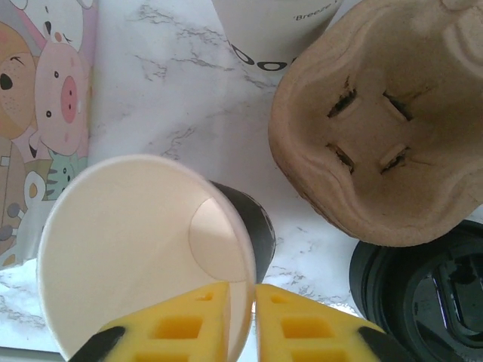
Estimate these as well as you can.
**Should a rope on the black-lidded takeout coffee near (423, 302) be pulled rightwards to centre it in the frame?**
No

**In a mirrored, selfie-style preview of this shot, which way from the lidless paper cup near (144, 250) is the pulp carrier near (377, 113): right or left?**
Left

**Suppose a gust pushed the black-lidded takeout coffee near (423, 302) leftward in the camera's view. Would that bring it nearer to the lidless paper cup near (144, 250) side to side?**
Yes

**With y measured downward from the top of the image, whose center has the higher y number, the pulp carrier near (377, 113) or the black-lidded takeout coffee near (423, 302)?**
The black-lidded takeout coffee

